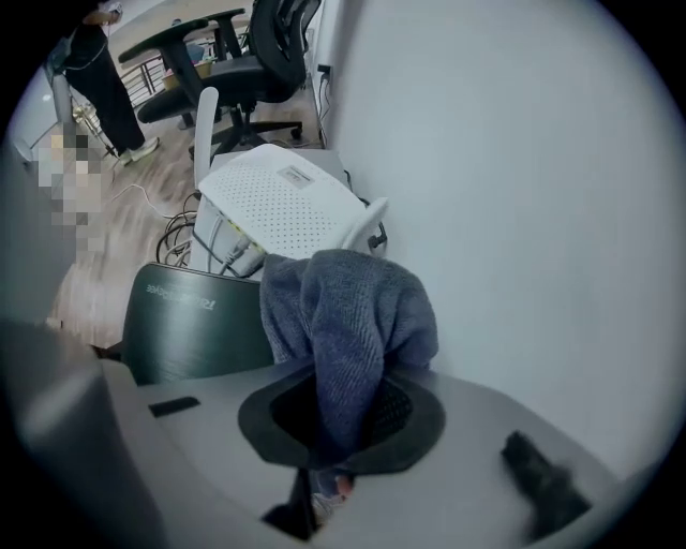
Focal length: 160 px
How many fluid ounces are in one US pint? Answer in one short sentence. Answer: There are 16 US fluid ounces in one US pint.
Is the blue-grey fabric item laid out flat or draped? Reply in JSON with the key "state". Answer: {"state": "draped"}
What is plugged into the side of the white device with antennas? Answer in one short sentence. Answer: Cables are plugged into the side of the white device.
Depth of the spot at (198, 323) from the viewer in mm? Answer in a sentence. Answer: From where the picture was taken, the spot at (198, 323) is about 90 mm away.
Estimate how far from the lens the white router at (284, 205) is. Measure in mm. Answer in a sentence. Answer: In this image, the depth of the white router at (284, 205) is roughly 149 mm.
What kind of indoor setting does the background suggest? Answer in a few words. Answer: An office-like room
